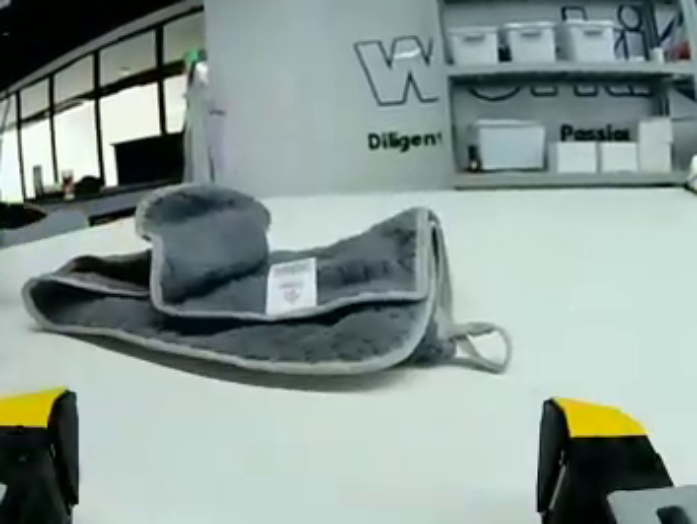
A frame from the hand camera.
the small white label width across ... 31 millimeters
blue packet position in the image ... no blue packet visible
